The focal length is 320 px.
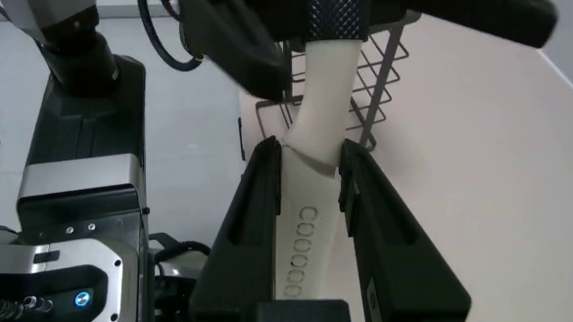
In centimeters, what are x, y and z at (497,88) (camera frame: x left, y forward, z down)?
(-33.5, 50.1, -11.5)

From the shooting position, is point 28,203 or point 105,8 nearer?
point 28,203

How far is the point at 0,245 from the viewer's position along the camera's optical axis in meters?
0.35

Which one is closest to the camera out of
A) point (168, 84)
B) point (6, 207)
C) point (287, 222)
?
point (287, 222)

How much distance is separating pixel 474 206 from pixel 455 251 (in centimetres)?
6.8

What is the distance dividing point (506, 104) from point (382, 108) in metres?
0.19

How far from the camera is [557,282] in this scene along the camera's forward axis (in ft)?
1.17

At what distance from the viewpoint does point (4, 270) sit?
33.8 centimetres

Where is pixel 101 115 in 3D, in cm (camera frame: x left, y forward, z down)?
(26.7, 45.8, -6.5)

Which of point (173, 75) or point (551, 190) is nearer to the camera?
point (551, 190)

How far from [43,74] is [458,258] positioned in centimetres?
176.2

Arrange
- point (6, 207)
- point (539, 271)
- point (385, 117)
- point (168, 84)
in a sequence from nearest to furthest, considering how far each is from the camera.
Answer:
point (539, 271) < point (385, 117) < point (6, 207) < point (168, 84)

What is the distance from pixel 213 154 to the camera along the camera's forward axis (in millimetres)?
1295

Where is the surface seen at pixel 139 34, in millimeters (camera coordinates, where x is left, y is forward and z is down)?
(780, 1681, -671)

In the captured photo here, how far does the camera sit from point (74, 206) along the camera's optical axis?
40.0 centimetres

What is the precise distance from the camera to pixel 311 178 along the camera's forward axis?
0.425ft

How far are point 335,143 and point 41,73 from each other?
178.0 centimetres

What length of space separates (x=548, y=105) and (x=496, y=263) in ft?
0.92

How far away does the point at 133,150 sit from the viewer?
1.433ft

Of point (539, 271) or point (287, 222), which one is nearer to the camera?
point (287, 222)

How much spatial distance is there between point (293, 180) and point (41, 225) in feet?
1.35

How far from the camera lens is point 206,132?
1.35 metres

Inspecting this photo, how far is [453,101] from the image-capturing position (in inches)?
19.31
